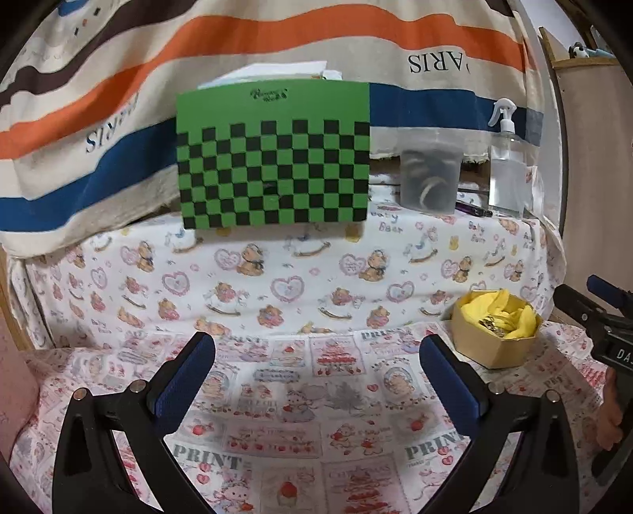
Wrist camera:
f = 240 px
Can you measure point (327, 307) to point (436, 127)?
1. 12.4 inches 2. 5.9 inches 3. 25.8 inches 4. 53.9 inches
1.
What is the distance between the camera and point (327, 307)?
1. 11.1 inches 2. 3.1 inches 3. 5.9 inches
1.
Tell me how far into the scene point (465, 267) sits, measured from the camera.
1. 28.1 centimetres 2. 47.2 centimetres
1.
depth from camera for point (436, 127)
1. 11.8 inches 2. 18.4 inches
1.
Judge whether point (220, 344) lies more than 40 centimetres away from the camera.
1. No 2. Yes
1.
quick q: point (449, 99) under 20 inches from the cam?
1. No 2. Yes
2.
